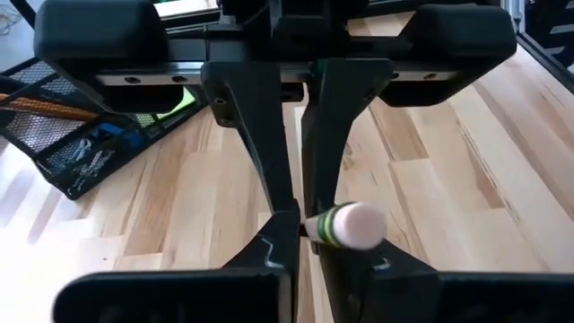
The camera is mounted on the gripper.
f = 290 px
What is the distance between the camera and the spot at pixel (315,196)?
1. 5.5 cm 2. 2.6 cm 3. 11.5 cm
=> 3.
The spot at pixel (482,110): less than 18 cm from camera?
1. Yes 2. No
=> 2.
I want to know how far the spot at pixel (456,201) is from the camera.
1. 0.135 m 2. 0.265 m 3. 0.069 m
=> 2.
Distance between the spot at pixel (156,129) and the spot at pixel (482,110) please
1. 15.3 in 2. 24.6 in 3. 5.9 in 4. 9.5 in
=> 1.
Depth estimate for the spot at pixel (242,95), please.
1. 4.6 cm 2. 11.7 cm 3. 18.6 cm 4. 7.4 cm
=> 2.
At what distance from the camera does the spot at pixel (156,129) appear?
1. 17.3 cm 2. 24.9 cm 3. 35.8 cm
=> 3.
